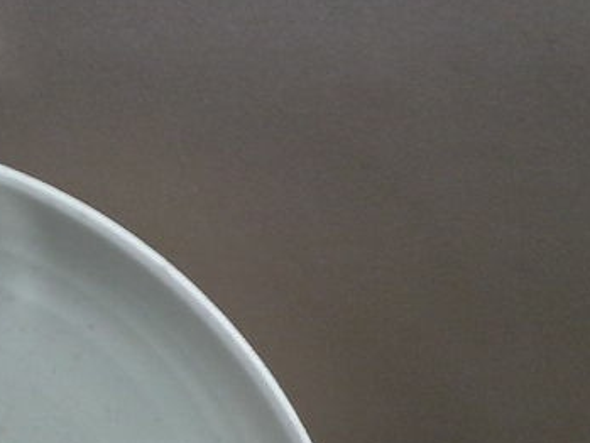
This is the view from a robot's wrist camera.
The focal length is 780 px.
The distance from the camera to the spot at pixel (423, 264) comes out to 16.7 centimetres.
The distance from the camera to the spot at pixel (450, 114) comes out to 16.4 centimetres.
The distance from the camera to the spot at pixel (102, 273) comes out to 15.3 centimetres.
